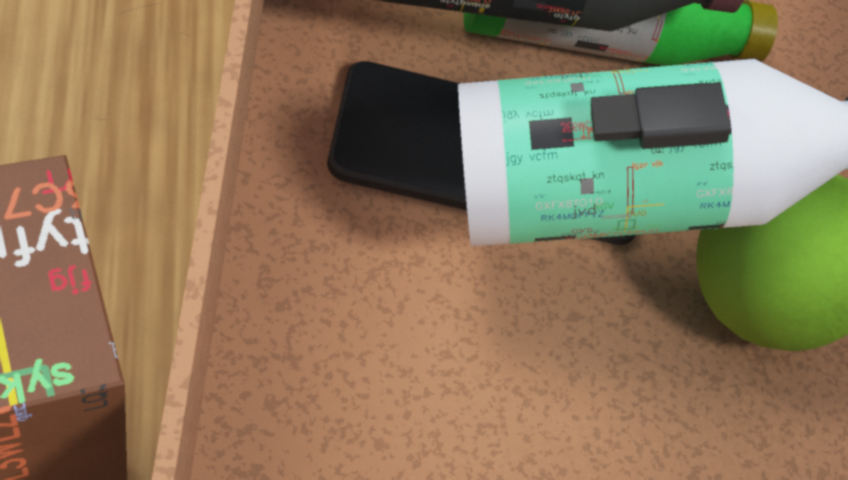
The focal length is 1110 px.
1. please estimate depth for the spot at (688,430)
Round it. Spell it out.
Forty-six centimetres.
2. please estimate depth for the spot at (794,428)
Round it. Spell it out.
Forty-seven centimetres.
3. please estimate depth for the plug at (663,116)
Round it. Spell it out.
Thirty-eight centimetres.
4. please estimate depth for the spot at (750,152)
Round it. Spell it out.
Thirty-nine centimetres.
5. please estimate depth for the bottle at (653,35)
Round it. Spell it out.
Fifty-four centimetres.
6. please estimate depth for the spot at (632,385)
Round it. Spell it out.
Forty-six centimetres.
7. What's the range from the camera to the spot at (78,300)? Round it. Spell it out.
Twenty-five centimetres.
